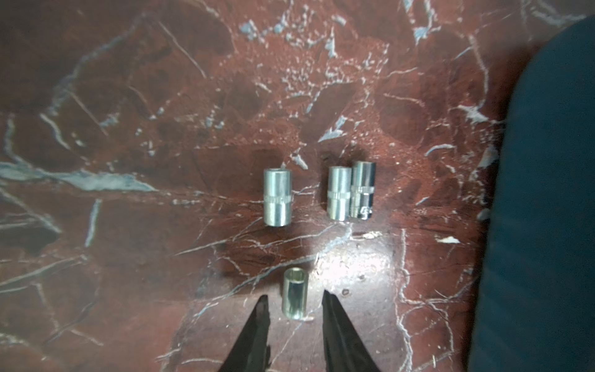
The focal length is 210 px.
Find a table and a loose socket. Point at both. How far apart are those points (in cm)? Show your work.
Table: at (129, 225), depth: about 9.5 cm
Loose socket: at (294, 298), depth: about 10.1 cm
Gap in the image plane: about 8.3 cm
Depth gap = 10.1 - 9.5 = 0.6 cm
Distance = sqrt(gap in the image plane^2 + depth gap^2) = sqrt(8.3^2 + 0.6^2) = 8.3 cm
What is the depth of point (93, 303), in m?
0.098
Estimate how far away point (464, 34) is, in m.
0.105
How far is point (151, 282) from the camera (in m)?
0.101
